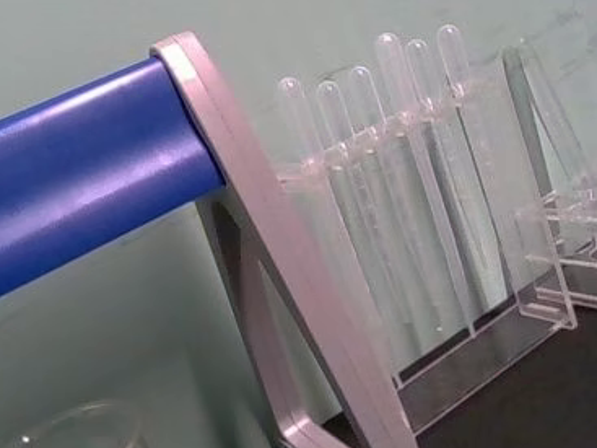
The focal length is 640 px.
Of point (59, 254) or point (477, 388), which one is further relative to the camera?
point (477, 388)

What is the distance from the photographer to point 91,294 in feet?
1.405

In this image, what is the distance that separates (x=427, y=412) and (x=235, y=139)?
0.280m

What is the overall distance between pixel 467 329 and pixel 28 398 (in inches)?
13.57

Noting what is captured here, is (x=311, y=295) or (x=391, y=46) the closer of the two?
(x=311, y=295)

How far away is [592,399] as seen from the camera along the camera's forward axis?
425 millimetres

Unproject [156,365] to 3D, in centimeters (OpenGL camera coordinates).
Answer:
(-10.2, -10.2, -45.4)

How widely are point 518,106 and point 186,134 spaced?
1.320ft

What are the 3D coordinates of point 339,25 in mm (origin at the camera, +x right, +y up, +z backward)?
(32, 158, -514)

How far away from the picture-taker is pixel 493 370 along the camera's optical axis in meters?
0.489

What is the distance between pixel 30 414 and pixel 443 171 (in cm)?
36.7

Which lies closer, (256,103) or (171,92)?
(171,92)

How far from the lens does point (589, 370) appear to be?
0.448 meters

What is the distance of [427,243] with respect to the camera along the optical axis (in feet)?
1.756

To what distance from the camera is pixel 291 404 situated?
17.51 inches

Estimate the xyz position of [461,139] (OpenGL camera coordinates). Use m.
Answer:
(0.135, 0.071, -0.550)

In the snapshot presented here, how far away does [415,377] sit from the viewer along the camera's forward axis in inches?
20.15

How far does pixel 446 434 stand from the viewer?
0.437 meters

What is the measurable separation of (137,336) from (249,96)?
0.195 metres

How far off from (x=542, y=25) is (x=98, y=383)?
0.499m

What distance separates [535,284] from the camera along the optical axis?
549mm
